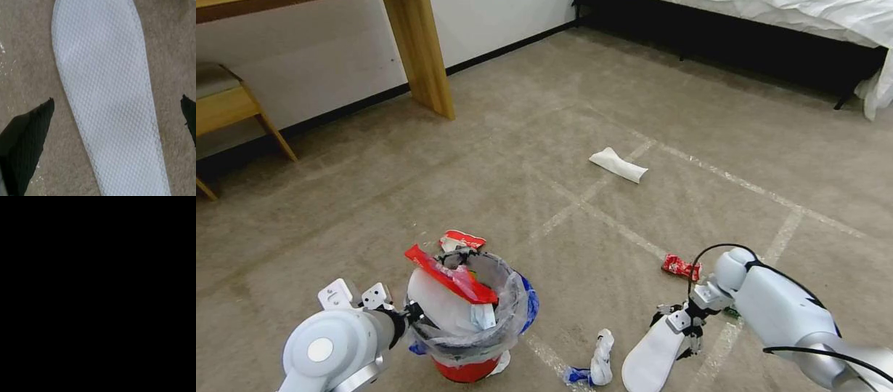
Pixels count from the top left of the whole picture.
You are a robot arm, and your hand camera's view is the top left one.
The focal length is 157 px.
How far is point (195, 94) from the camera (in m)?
0.206
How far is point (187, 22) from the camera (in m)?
0.205
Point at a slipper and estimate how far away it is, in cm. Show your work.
Location: (105, 85)
Opposite edges: (70, 105), (151, 91)
Size in pixels = sqrt((151 - 70)**2 + (105 - 91)**2) = 82 px
Actual size ~ 10.6 cm
Distance from the camera = focal length * actual size / size in pixels = 157 * 10.6 / 82 = 20.3 cm
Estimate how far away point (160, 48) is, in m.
0.206
